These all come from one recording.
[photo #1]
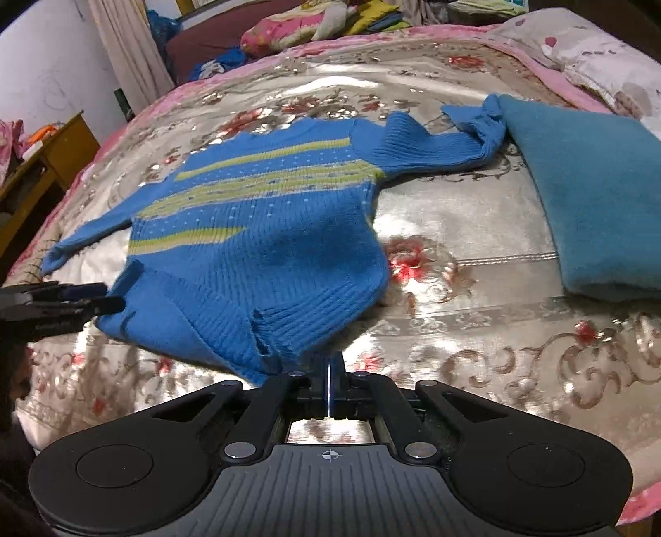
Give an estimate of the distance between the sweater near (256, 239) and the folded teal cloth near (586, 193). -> ~28.8 cm
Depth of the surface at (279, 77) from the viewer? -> ~66.7 cm
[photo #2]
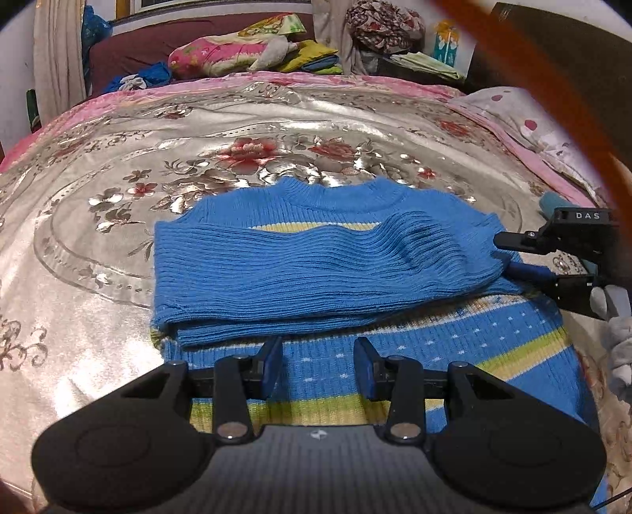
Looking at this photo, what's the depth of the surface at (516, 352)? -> ~19.4 cm
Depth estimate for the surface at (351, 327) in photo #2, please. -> ~19.4 cm
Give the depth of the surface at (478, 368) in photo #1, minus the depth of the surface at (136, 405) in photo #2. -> 13.1 cm
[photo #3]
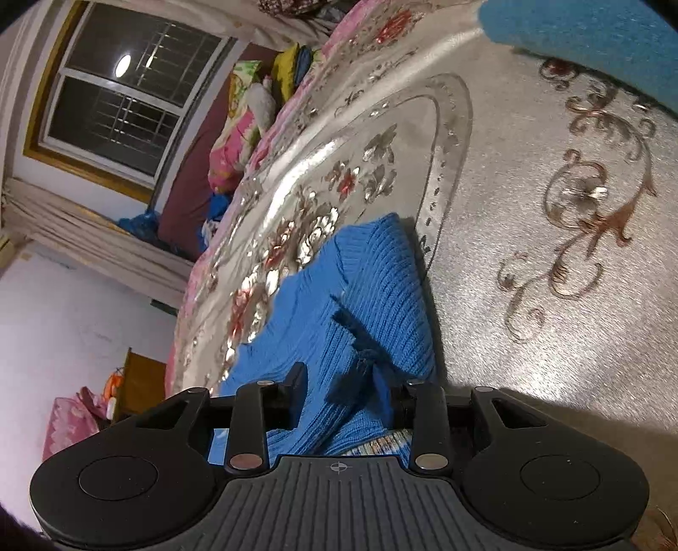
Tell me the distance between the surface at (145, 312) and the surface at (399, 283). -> ~261.2 cm
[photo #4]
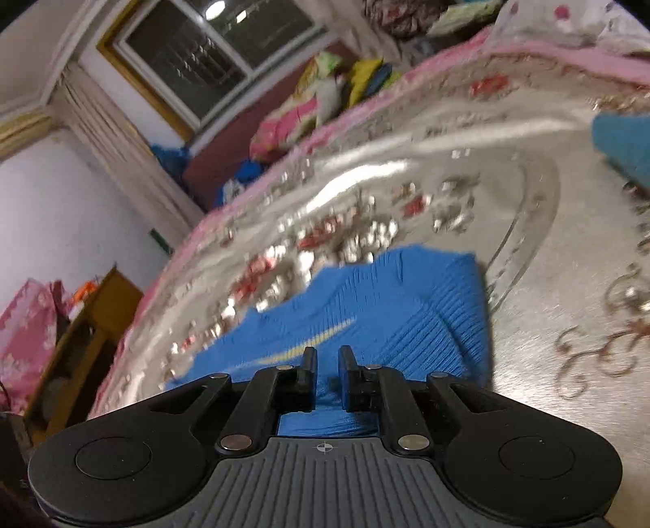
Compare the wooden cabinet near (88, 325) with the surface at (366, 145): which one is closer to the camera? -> the surface at (366, 145)
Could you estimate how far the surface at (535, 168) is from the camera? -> ~22.4 cm
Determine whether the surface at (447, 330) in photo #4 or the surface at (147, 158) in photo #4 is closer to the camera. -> the surface at (447, 330) in photo #4
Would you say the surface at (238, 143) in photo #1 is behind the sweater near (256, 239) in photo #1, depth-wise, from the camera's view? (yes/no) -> yes
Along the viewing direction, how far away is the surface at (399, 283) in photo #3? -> ~16.7 cm
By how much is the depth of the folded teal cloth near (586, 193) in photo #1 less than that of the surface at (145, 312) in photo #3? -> 203.3 cm
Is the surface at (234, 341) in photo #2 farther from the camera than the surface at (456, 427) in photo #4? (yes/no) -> yes
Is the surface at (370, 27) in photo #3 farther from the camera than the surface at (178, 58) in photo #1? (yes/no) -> no
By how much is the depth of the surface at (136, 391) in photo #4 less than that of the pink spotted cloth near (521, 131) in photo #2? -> 13.0 cm
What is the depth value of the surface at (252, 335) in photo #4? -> ~32.1 cm
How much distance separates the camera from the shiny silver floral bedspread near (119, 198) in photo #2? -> ~29.3 cm
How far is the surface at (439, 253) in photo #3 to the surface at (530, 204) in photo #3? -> ~5.9 cm
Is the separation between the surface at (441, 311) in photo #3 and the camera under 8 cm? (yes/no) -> no
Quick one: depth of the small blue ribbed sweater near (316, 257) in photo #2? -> ~21.2 cm
